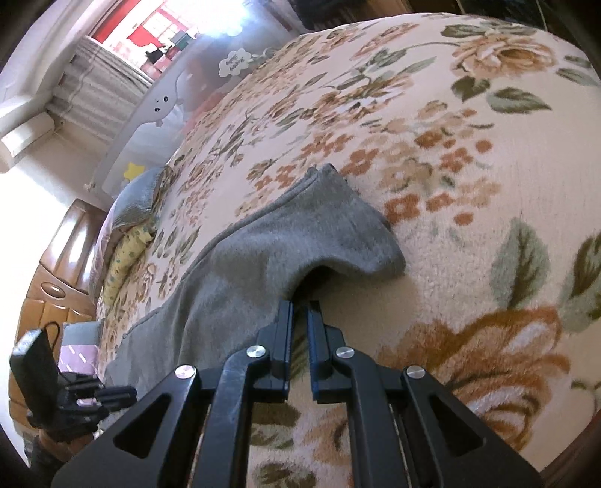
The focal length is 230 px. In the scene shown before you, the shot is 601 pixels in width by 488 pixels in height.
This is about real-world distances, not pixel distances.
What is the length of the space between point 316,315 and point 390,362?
0.168ft

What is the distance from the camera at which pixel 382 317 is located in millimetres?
123

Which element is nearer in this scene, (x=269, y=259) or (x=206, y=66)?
(x=269, y=259)

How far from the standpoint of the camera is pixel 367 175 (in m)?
0.182

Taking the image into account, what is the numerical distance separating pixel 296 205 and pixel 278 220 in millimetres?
20

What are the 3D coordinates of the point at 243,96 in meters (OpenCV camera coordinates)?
(-0.224, -0.624, 0.788)

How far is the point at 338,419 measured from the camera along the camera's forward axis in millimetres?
107

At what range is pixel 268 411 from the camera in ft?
0.441

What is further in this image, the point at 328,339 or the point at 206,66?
the point at 206,66

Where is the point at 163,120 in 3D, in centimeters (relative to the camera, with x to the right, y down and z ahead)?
(-93.9, -88.7, 122.5)

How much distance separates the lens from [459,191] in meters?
0.122

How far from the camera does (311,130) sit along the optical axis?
0.964ft

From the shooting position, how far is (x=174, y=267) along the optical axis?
0.403 metres

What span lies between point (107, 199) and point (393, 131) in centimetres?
210.8

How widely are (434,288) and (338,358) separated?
72mm

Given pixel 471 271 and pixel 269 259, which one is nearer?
pixel 471 271

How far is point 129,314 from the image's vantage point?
1.725ft

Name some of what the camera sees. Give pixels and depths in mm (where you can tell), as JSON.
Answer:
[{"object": "grey pants", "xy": [271, 251], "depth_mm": 165}, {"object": "wooden dresser", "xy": [49, 285]}]
